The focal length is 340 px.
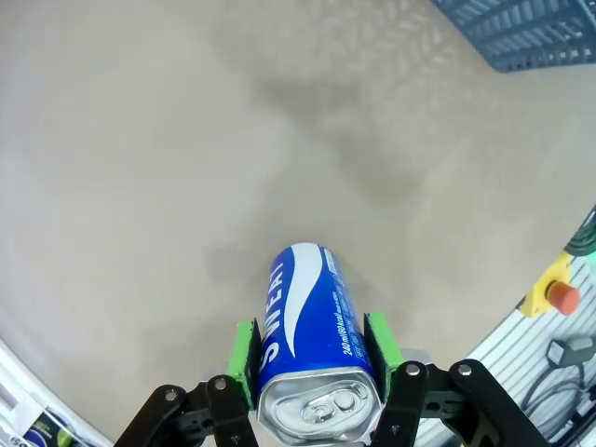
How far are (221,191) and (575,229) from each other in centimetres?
32.7

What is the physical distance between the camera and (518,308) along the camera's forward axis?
40.6 centimetres

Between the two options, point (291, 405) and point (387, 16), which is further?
point (387, 16)

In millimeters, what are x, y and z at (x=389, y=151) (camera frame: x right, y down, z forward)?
(61, -64, 231)

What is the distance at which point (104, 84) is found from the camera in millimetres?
204

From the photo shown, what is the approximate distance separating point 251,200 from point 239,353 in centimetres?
13.5

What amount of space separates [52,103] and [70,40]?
0.179 feet

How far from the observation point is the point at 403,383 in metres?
0.095

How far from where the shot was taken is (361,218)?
0.796 feet

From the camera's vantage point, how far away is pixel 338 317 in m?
0.135

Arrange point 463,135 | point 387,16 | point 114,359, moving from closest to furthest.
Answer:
1. point 387,16
2. point 463,135
3. point 114,359

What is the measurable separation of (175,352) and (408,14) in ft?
1.081

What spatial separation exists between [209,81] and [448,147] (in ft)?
0.594

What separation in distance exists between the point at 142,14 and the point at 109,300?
231mm

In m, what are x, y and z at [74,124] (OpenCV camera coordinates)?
(-0.179, -0.091, 0.209)

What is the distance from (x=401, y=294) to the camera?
10.24 inches

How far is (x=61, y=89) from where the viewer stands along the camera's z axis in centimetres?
20.0

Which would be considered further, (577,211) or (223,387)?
(577,211)

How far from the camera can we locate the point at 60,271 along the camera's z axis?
238 millimetres

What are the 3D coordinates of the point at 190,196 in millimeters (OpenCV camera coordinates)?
(-82, -32, 231)

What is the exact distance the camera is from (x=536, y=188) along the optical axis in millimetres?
244

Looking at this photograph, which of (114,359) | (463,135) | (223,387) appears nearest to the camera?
(223,387)

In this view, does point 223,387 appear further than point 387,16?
No
